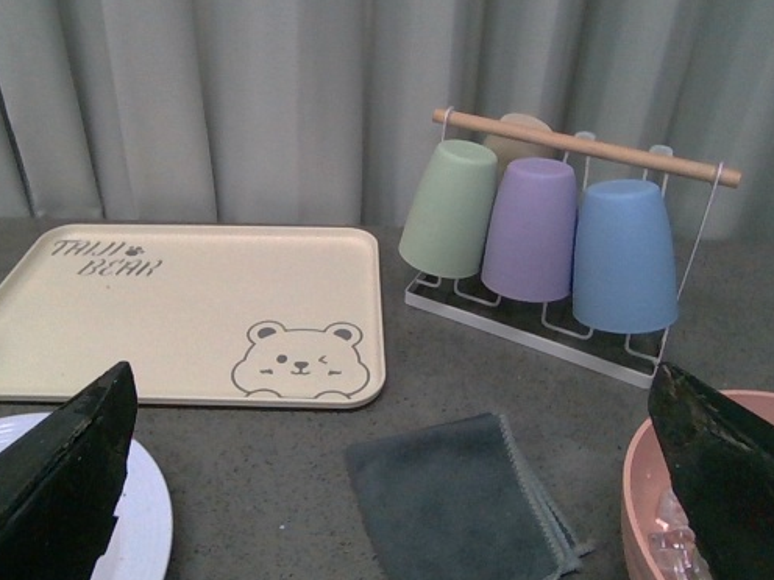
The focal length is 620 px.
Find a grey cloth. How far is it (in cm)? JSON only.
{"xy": [465, 530], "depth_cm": 38.9}
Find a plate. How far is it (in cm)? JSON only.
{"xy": [130, 572], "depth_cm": 34.8}
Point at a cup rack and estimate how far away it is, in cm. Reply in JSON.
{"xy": [545, 328], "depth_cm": 56.1}
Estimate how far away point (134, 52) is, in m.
0.633
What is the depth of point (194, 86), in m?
0.665
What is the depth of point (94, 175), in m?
0.742
